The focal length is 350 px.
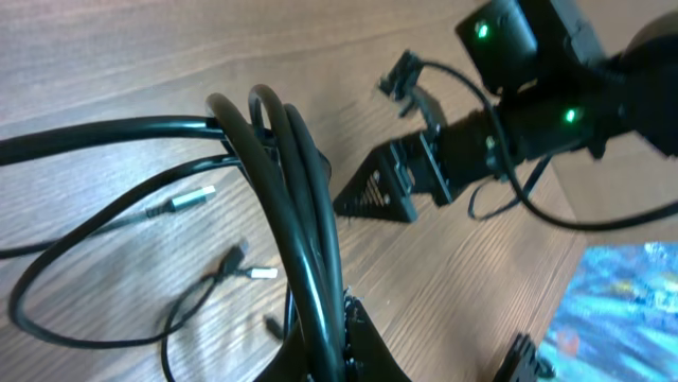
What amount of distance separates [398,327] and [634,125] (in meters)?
0.35

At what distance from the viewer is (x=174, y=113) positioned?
1.169ft

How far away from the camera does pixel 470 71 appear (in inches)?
28.26

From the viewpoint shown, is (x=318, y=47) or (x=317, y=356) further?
(x=318, y=47)

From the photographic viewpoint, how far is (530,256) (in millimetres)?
693

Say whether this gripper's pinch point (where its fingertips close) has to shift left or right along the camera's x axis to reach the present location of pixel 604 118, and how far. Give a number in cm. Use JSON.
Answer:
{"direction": "right", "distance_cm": 17.0}

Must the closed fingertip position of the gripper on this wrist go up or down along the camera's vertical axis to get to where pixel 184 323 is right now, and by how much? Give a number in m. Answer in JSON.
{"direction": "down", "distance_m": 0.089}

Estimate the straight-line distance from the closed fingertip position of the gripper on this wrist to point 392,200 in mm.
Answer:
189

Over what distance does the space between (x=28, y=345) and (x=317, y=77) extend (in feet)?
1.33

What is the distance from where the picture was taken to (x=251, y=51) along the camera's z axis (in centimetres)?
42.5

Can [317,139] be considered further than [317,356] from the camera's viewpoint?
Yes

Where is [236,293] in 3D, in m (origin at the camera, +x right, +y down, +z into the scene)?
(-0.106, 0.104, 0.353)

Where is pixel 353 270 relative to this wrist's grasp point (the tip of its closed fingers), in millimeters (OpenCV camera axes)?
(18, 66, 346)

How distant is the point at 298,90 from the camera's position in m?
0.45

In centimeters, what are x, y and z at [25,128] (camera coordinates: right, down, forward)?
(-26.2, -5.2, 28.4)

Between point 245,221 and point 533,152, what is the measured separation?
0.925ft

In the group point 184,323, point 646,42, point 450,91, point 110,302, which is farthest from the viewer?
point 450,91

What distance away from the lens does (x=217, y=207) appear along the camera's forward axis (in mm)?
361

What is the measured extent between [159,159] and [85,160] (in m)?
0.06

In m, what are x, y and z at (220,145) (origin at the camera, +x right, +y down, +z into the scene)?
(-0.131, -0.050, 0.377)

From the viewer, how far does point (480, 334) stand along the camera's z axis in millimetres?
554

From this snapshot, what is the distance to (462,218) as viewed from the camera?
0.59 meters

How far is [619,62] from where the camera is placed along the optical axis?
209 millimetres

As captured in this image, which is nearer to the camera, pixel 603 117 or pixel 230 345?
pixel 603 117

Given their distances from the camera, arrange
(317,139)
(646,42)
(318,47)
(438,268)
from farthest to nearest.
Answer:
(438,268), (318,47), (317,139), (646,42)

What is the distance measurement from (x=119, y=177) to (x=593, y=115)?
382mm

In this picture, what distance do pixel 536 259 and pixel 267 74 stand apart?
2.086 ft
